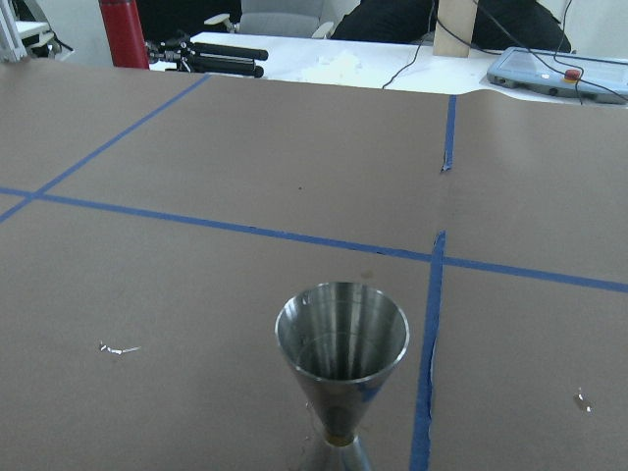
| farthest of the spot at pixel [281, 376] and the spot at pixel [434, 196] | The spot at pixel [434, 196]. |
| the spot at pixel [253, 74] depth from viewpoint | 1.060 metres. |
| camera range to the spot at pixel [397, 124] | 0.604 metres. |
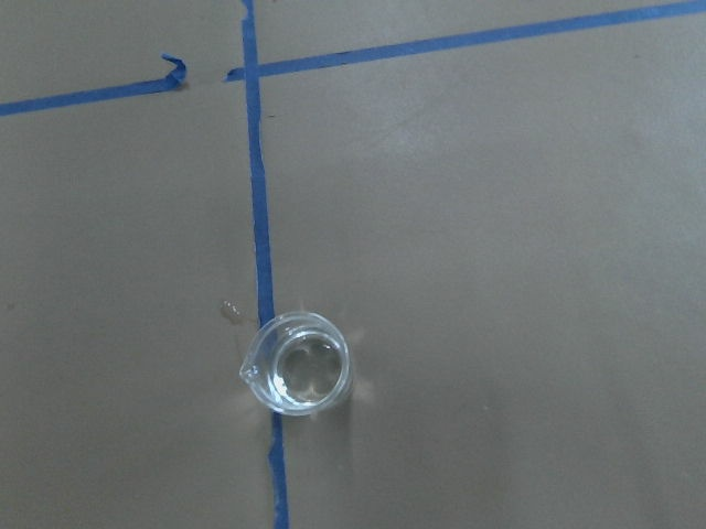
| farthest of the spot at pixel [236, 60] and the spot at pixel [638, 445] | The spot at pixel [236, 60]. |
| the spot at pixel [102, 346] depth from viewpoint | 0.320 metres. |
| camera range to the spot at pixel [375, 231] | 0.326 metres. |
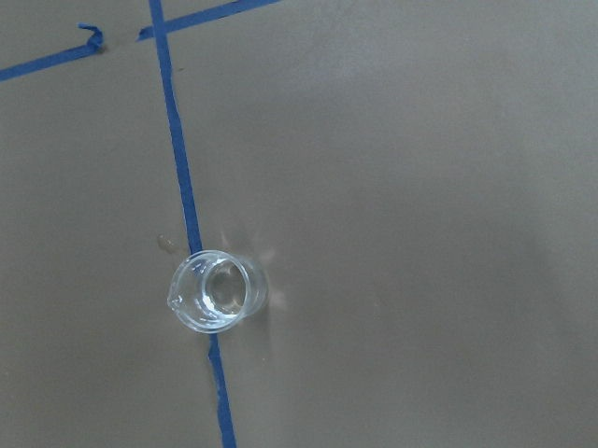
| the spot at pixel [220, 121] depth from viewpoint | 0.332 metres. |
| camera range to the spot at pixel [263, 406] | 0.310 metres. |
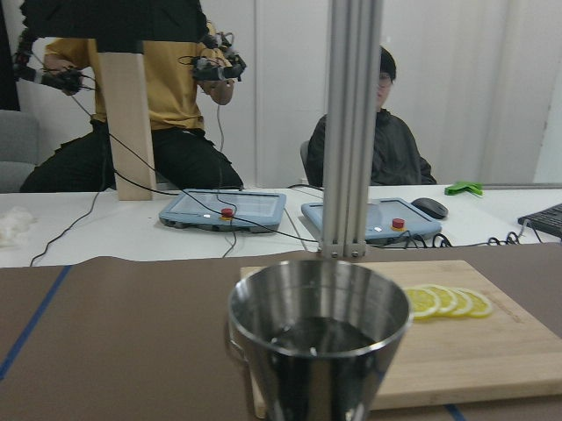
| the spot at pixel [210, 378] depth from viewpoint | 0.382 metres. |
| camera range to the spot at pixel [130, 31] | 1.020 metres. |
